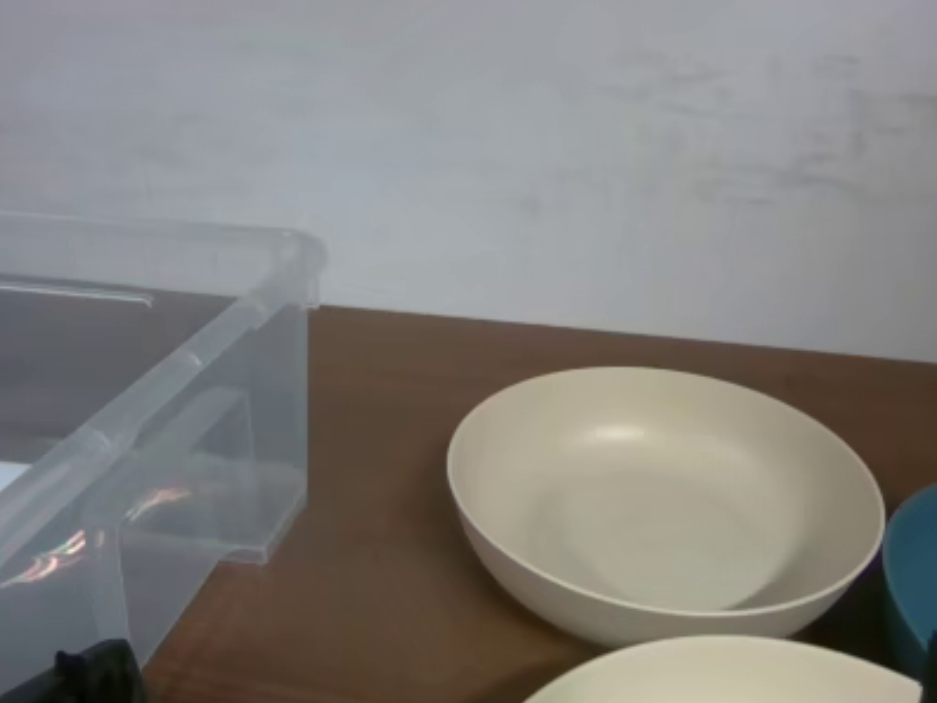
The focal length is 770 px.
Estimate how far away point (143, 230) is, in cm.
36.6
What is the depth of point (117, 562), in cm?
24.4
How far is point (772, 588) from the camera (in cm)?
35.9
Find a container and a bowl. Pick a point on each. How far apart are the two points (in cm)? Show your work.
Container: at (34, 368), depth ≈ 41.3 cm
Bowl: at (670, 507), depth ≈ 41.2 cm
Offset across the image ≈ 35.2 cm
Depth offset = 41.3 - 41.2 = 0.1 cm
Total distance = √(offset across the image² + depth offset²) = √(35.2² + 0.1²) = 35.2 cm
